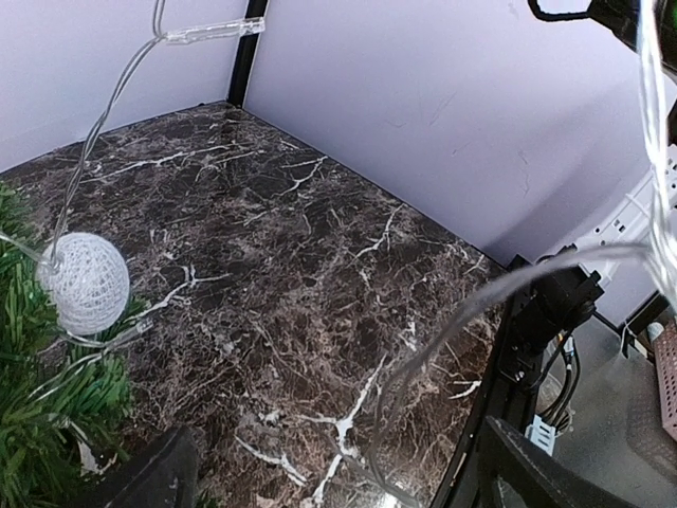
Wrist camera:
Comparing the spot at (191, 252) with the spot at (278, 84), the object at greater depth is the spot at (278, 84).
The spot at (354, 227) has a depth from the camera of 54.0 centimetres.
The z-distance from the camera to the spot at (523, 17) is 44.0 centimetres.
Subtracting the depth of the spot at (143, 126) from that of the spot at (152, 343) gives -27.4 centimetres.
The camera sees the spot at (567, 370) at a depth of 41.9 centimetres.
